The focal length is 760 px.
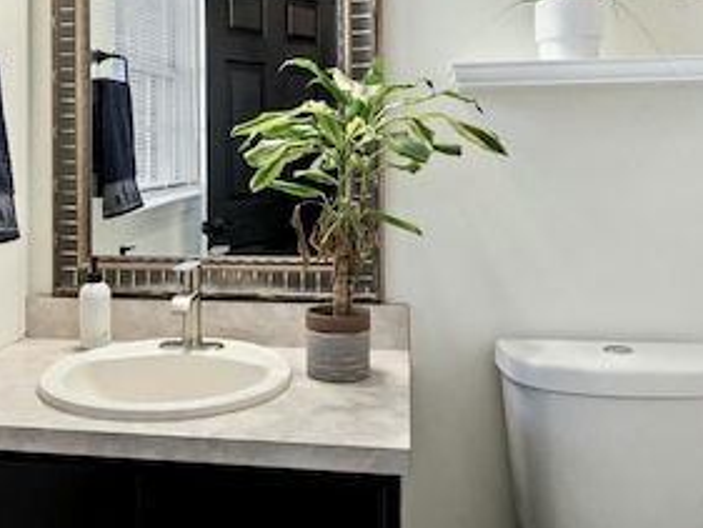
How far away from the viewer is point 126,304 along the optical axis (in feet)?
5.95

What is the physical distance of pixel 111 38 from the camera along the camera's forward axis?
176 centimetres

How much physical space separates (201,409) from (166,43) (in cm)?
91

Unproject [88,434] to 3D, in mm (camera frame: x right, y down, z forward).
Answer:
(-430, 272, 1239)

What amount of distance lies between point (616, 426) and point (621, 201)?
1.61ft

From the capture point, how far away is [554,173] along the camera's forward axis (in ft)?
5.69

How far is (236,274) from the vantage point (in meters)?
1.81

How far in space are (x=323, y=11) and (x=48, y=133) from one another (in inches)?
29.2

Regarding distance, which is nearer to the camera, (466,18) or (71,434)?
(71,434)

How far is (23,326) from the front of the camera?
1826 mm

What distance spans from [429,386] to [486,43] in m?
0.80

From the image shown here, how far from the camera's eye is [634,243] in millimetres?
1745

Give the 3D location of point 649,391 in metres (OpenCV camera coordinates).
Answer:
(0.57, 0.24, 1.56)

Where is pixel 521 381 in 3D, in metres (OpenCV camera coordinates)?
(0.34, 0.23, 1.63)

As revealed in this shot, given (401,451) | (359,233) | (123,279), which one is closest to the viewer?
(401,451)

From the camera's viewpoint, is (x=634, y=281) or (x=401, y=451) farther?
(x=634, y=281)

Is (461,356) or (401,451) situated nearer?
(401,451)

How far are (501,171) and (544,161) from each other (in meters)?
0.10

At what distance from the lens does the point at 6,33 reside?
5.43ft

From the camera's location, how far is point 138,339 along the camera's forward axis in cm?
181

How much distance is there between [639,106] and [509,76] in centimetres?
35

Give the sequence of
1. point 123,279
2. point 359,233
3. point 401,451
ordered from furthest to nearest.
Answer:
point 123,279, point 359,233, point 401,451

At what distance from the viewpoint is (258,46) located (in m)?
1.72
